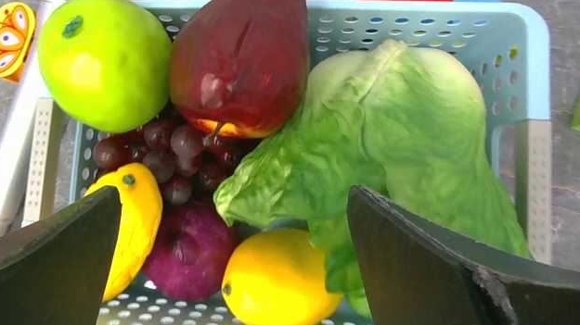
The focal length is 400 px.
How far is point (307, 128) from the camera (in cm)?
19.6
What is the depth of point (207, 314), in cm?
26.6
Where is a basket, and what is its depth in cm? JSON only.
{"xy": [492, 32], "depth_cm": 23.5}
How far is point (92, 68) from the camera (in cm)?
20.8
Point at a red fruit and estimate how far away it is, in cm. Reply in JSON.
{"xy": [240, 54], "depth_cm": 19.1}
